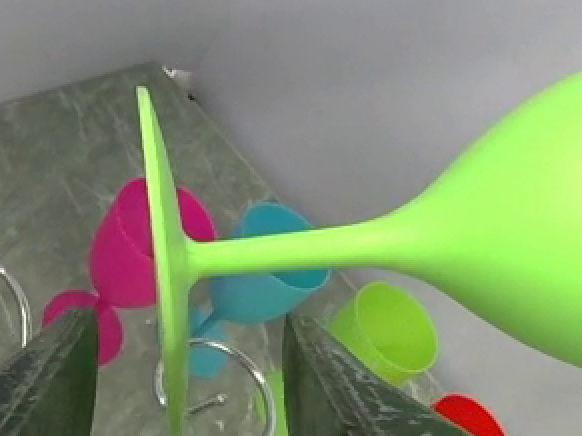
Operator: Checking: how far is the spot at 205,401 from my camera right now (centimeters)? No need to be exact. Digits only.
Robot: 70
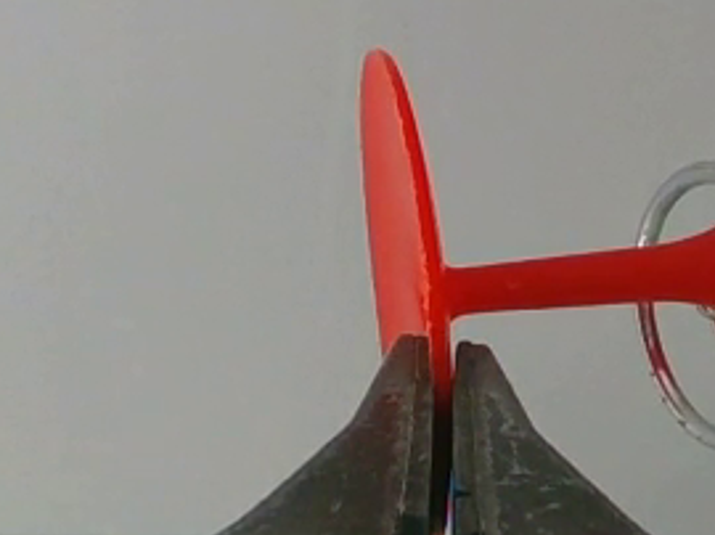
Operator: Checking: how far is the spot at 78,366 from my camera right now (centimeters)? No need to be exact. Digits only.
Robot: 46
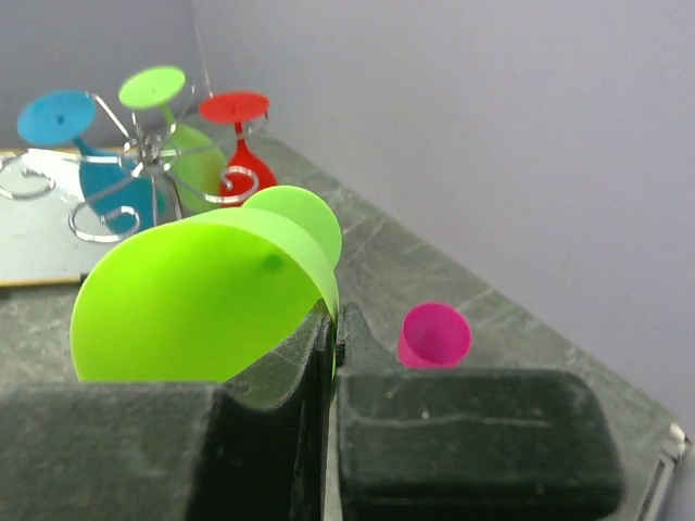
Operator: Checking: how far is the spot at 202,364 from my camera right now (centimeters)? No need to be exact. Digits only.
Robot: 17
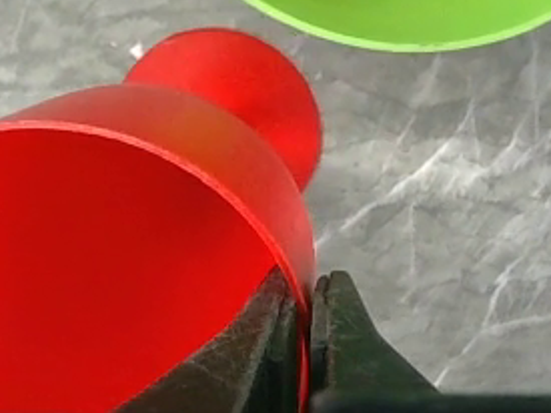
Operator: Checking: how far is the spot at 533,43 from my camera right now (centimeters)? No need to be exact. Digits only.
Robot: 27
